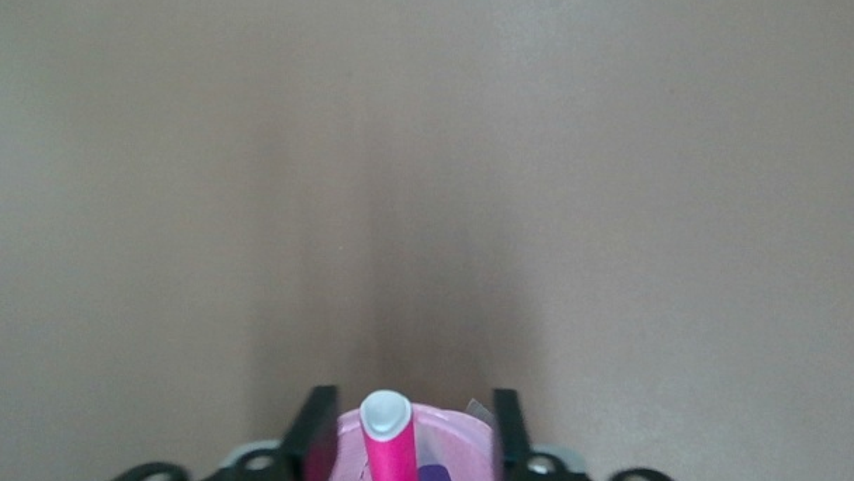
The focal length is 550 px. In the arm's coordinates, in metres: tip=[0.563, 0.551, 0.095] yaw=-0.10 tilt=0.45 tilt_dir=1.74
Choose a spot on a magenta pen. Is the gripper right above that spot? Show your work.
Magenta pen: at (385, 411)
Spot straight below the gripper: (418, 418)
Offset right in the image ≈ -0.009 m
Offset up in the image ≈ 0.002 m
Image right, in the arm's axes = (cos(yaw), sin(yaw)) = (cos(-0.10), sin(-0.10)) = (0.995, -0.100)
Image up, in the arm's axes = (-sin(yaw), cos(yaw)) = (0.100, 0.995)
Move = offset right × image right + offset up × image up = -0.009 × (0.995, -0.100) + 0.002 × (0.100, 0.995) = (-0.009, 0.003) m
Goal = tip + move = (0.563, 0.551) + (-0.009, 0.003) = (0.554, 0.554) m
Distance to move = √((-0.009)² + 0.003²) = 0.009 m
Lined up (within 0.02 m)? 0.009 < 0.02, so yes
